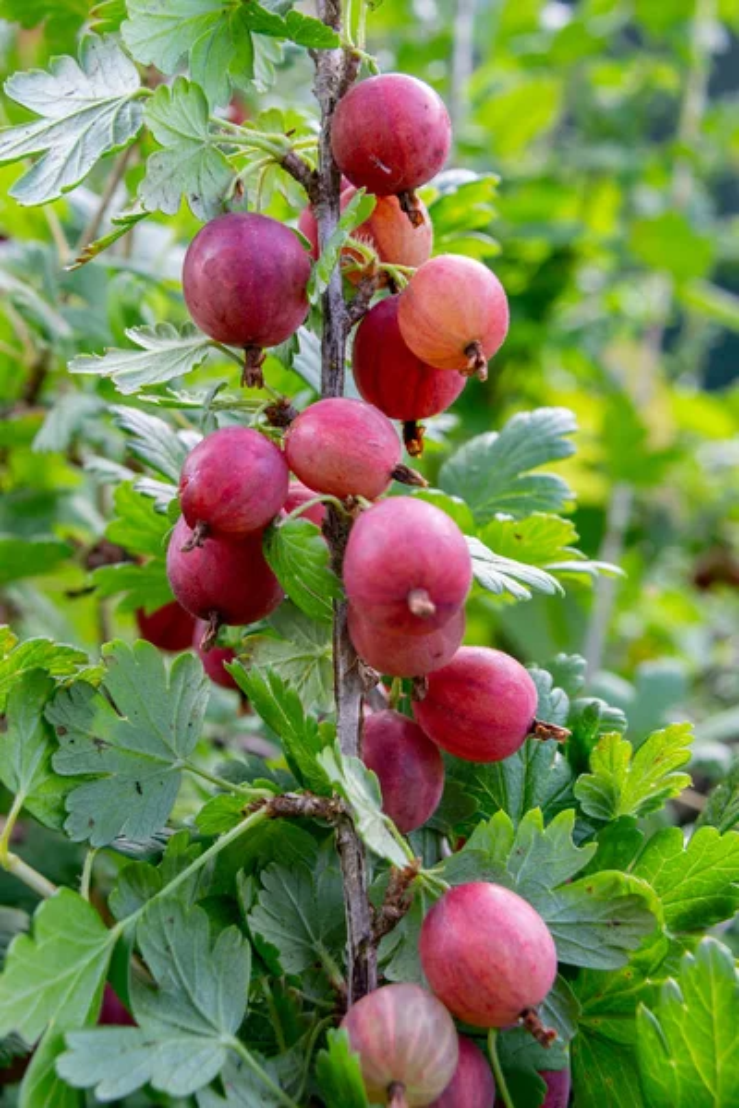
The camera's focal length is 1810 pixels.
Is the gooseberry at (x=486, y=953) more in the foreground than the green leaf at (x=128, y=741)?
Yes.
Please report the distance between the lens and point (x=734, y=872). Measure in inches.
Approx. 10.6 in.
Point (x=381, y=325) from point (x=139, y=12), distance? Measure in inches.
Approx. 2.2 in.
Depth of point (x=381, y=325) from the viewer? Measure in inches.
Approx. 10.6 in.
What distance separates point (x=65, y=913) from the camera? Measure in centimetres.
Approx. 24.9 cm.
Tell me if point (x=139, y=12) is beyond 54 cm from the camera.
No.
